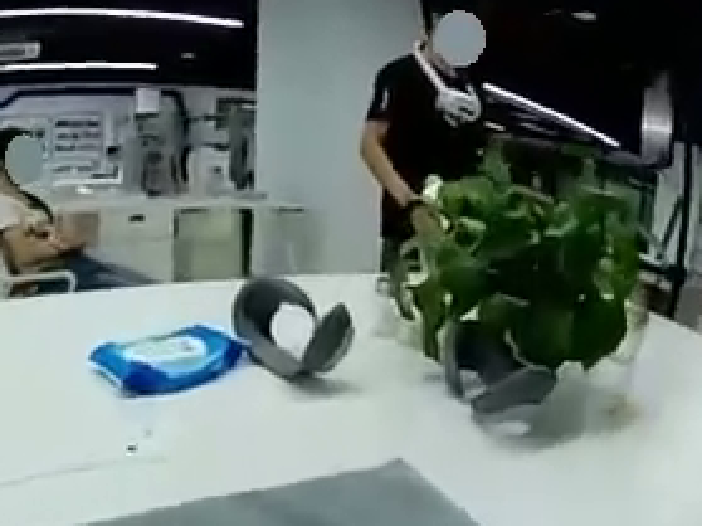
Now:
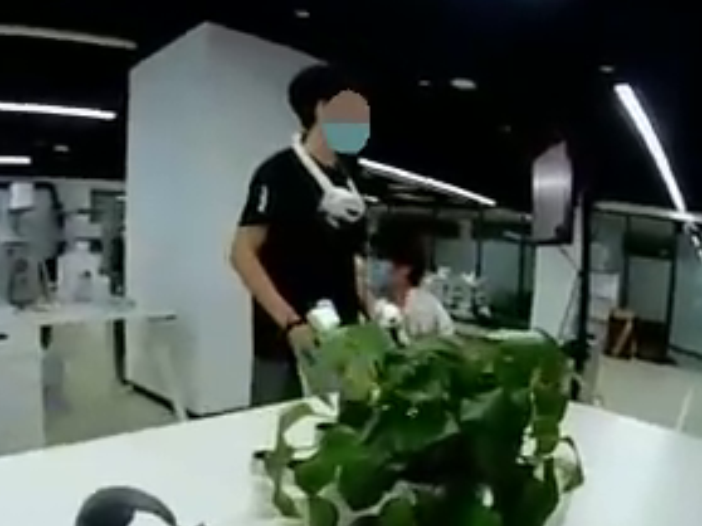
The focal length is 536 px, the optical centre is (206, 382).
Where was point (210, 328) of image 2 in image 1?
[338, 227]
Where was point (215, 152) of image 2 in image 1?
[344, 62]
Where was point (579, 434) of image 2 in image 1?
[666, 339]
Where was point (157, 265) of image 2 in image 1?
[284, 168]
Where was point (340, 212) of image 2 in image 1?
[456, 110]
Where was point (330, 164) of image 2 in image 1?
[449, 73]
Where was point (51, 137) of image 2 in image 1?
[178, 44]
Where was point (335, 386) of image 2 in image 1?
[449, 221]
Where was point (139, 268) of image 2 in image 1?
[268, 167]
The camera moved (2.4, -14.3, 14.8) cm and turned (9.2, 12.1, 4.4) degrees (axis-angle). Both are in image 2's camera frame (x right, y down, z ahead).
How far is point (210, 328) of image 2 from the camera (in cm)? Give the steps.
In image 1: (338, 227)
Lens distortion: too large to triangulate
Depth ≈ 307.6 cm
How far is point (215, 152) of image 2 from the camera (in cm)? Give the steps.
In image 1: (344, 62)
Lens distortion: too large to triangulate
Depth ≈ 293.2 cm
